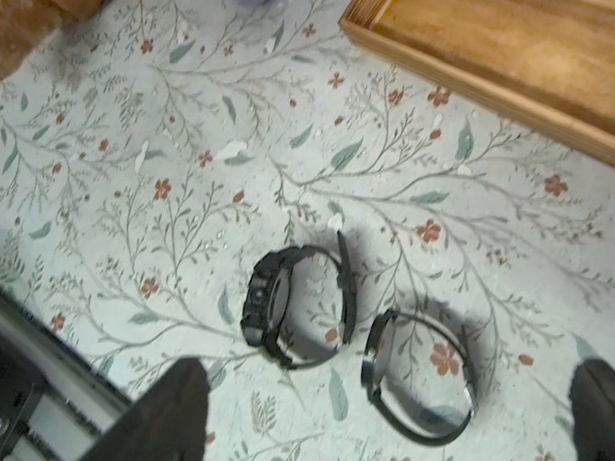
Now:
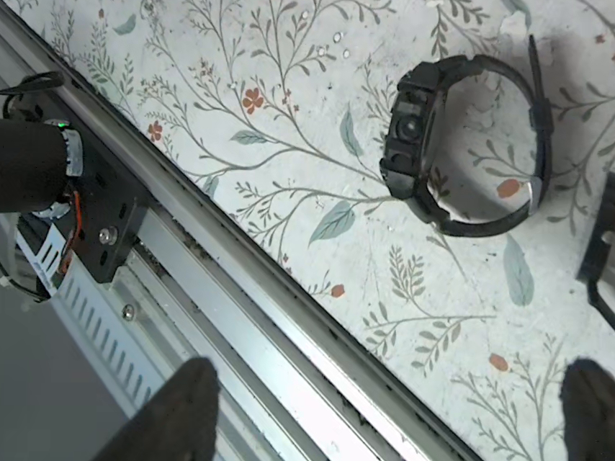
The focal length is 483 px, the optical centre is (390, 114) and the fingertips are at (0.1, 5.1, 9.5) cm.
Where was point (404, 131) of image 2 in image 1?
[255, 298]
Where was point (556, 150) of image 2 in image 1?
[359, 304]
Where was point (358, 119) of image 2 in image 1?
[232, 295]
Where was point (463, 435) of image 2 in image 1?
out of view
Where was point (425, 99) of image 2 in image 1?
[270, 275]
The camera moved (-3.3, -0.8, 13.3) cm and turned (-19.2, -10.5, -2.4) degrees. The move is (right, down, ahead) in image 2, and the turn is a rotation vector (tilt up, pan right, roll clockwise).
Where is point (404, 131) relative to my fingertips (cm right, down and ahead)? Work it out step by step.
In image 1: (255, 298)
Lens distortion: small
Corrected for the turn = (255, 298) rotated by (19.2, 10.5, 2.4) degrees = (349, 121)
Disparity in x = 349 - 404 = -55 px
Pixels from centre = 349 - 390 = -41 px
Depth = (focal length * move right - pixels from centre * move ahead) / disparity = (483 * (-3.3) - (-41) * 13.3) / (-55) = (-1593.9 - (-545.3)) / (-55) = -1048.6 / (-55) = 19.1 cm
Right of the camera = (x - centre x) * depth / focal length = (404 - 390) * 19.1 / 483 = 0.6 cm
Down from the camera = (y - centre y) * depth / focal length = (131 - 114) * 19.1 / 483 = 0.7 cm
Offset = (right, down, depth) - fingertips = (0.6, 0.7, 19.1) - (0.1, 5.1, 9.5) = (0.5, -4.4, 9.6) cm
Between the fingers? no
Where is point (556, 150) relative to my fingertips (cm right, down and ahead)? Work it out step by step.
In image 1: (359, 304)
Lens distortion: small
Corrected for the turn = (359, 304) rotated by (19.2, 10.5, 2.4) degrees = (444, 134)
Disparity in x = 444 - 556 = -112 px
Pixels from centre = 444 - 390 = 54 px
Depth = (focal length * move right - pixels from centre * move ahead) / disparity = (483 * (-3.3) - 54 * 13.3) / (-112) = (-1593.9 - 718.2) / (-112) = -2312.1 / (-112) = 20.6 cm
Right of the camera = (x - centre x) * depth / focal length = (556 - 390) * 20.6 / 483 = 7.1 cm
Down from the camera = (y - centre y) * depth / focal length = (150 - 114) * 20.6 / 483 = 1.5 cm
Offset = (right, down, depth) - fingertips = (7.1, 1.5, 20.6) - (0.1, 5.1, 9.5) = (7.0, -3.6, 11.1) cm
Between the fingers? no
